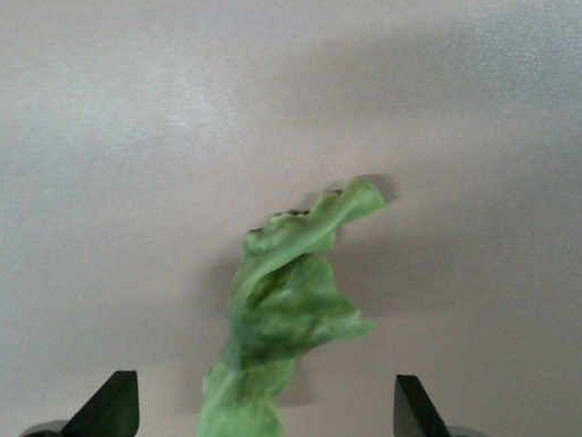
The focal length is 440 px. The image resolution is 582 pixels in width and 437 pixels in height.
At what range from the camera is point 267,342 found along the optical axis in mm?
181

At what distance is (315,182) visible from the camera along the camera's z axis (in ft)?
0.64

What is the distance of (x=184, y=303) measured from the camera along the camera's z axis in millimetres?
214

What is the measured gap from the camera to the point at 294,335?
179 mm

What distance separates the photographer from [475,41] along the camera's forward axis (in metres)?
0.18

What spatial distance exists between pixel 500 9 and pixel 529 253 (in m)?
0.10

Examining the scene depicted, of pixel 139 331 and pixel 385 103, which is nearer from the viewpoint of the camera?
pixel 385 103

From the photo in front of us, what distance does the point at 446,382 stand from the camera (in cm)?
21.8

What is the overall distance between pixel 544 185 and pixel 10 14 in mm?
238

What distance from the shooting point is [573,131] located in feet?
0.60

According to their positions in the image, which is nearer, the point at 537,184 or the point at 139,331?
the point at 537,184

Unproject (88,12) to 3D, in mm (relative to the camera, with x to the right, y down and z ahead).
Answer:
(-83, -85, 181)

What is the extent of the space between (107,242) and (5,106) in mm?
73

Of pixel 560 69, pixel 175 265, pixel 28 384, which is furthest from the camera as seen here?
pixel 28 384

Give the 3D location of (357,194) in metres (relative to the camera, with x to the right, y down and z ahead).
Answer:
(0.028, -0.010, 0.183)

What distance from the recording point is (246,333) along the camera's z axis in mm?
181

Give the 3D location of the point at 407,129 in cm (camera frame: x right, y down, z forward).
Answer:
(5.0, -3.8, 18.6)

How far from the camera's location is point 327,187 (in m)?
0.20

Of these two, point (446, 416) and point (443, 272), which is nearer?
point (443, 272)

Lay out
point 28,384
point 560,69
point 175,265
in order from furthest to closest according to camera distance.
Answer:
point 28,384
point 175,265
point 560,69

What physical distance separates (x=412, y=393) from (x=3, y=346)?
211 millimetres

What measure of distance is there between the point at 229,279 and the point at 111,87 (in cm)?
10.0

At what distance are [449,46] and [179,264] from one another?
153mm
